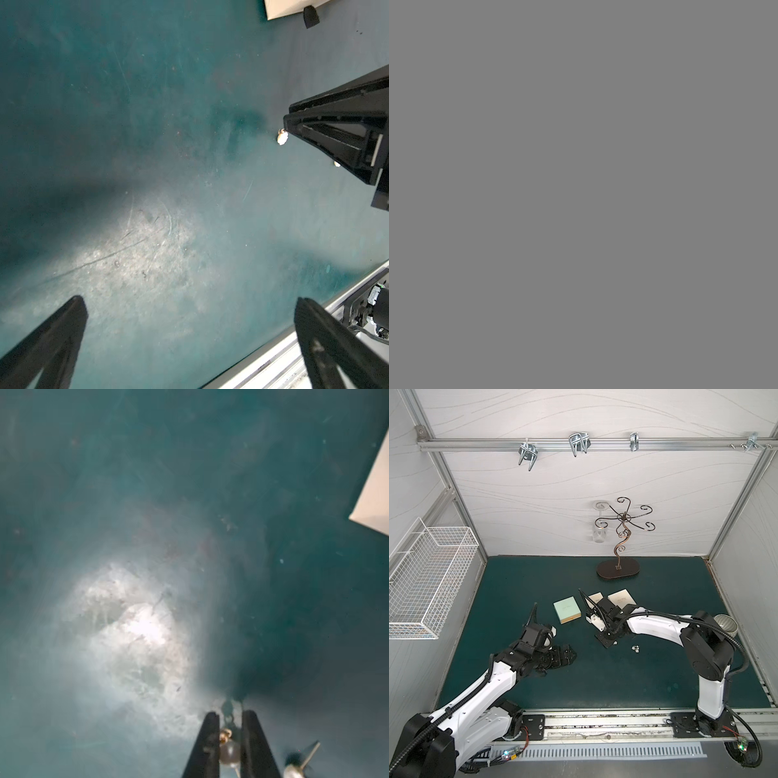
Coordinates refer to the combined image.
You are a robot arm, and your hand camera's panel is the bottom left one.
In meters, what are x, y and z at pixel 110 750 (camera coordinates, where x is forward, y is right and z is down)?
(0.130, -0.037, 0.069)

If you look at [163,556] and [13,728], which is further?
[13,728]

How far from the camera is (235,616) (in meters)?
0.111

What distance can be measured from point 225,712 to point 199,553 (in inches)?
2.52

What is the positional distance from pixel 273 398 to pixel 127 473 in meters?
0.060

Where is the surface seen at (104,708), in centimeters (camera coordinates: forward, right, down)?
(12.7, -3.9, 5.1)

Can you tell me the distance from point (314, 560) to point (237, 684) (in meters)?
0.057

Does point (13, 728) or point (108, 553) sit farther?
point (13, 728)

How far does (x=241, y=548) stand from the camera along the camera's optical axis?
10.7 centimetres

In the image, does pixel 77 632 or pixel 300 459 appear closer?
pixel 300 459

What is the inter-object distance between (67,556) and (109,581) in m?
0.020

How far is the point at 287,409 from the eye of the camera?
97 mm

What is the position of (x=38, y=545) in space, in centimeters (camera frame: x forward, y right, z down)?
(12.0, -6.4, -1.5)

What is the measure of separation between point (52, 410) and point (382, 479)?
122 millimetres

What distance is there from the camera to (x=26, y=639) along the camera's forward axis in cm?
12.8

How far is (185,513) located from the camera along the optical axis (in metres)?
0.108

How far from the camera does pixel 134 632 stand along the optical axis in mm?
119

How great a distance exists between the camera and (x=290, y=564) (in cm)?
10.5

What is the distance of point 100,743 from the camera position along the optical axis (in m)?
0.130

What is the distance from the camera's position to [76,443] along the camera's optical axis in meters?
0.111

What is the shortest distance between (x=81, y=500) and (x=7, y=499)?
32mm
